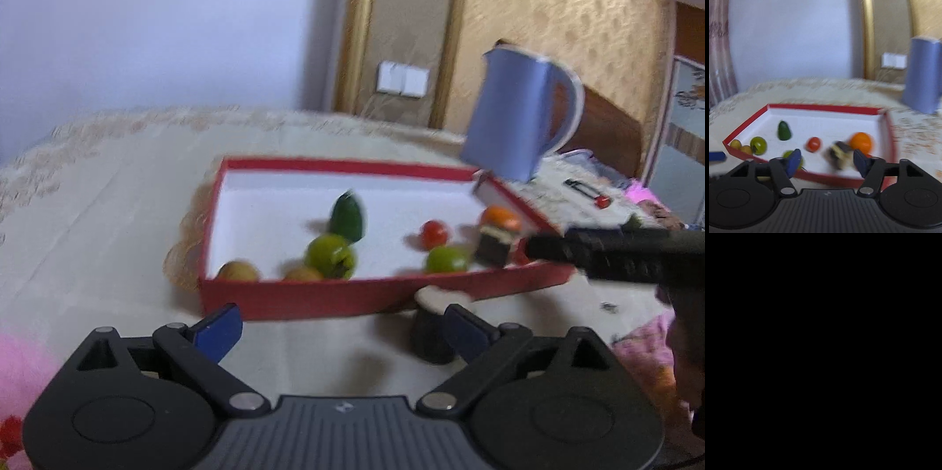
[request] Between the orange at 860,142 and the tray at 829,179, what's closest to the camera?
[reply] The closer one is the tray.
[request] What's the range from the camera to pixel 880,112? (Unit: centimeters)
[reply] Looks like 28.9 centimetres.
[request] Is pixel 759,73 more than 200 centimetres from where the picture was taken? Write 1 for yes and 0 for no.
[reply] 0
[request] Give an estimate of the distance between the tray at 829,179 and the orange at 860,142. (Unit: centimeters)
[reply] It comes to 7.9 centimetres.
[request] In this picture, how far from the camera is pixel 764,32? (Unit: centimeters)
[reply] 87.7 centimetres, roughly.
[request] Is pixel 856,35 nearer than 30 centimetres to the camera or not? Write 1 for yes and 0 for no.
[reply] 0
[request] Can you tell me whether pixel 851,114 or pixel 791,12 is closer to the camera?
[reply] Pixel 851,114 is nearer the lens.
